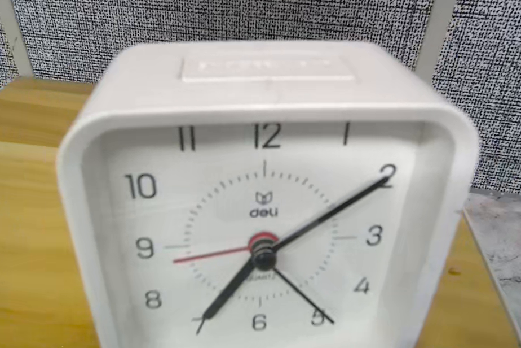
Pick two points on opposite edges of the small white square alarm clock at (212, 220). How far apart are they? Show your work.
Real size ≈ 8.7 cm
Edge pixels: (69, 228), (462, 208)
Size in pixels = √((462 − 69)² + (228 − 208)²) = 394 px
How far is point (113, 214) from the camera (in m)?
0.097
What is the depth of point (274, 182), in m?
0.093
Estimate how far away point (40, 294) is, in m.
0.142
